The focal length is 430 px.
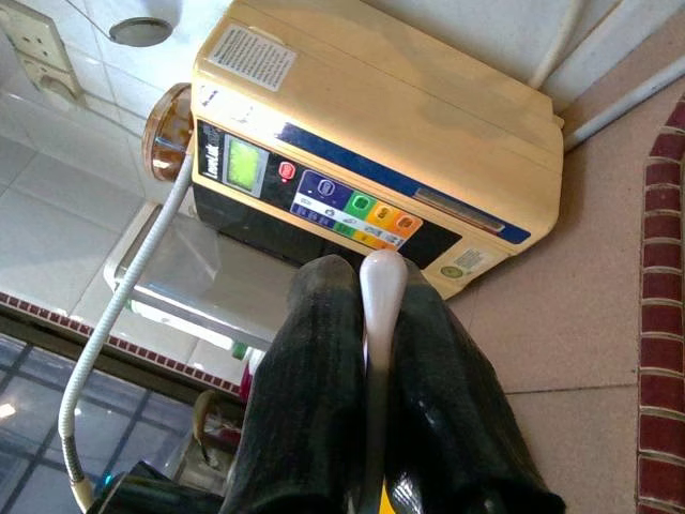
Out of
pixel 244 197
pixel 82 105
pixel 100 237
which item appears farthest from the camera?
pixel 100 237

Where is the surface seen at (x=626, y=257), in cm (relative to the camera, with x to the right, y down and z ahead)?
(17.3, 0.4, 25.8)

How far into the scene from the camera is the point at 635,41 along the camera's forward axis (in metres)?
0.327

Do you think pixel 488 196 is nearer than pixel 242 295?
Yes

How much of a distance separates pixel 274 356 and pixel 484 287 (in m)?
0.381

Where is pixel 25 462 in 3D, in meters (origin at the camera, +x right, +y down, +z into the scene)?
(-0.675, 0.452, 0.916)

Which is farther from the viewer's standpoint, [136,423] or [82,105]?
[136,423]

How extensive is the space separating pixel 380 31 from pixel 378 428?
0.341m

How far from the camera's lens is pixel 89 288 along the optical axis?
889mm

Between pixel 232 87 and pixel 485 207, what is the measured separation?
19.1cm

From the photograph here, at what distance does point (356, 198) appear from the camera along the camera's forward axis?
0.338 meters

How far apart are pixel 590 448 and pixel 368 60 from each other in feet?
0.930

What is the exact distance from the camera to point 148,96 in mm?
623

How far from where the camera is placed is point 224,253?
1.633 ft

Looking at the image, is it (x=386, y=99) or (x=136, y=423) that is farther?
(x=136, y=423)

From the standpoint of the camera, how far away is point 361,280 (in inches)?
2.90

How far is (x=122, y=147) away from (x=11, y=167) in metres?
0.346

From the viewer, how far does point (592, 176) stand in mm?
321

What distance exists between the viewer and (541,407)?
0.909 ft

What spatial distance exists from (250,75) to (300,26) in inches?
2.49

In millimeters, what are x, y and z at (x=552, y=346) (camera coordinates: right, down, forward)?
(143, 65, 289)

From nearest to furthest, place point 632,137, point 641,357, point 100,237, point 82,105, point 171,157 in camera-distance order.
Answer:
1. point 641,357
2. point 632,137
3. point 171,157
4. point 82,105
5. point 100,237

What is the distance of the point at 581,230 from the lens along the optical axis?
30.8cm
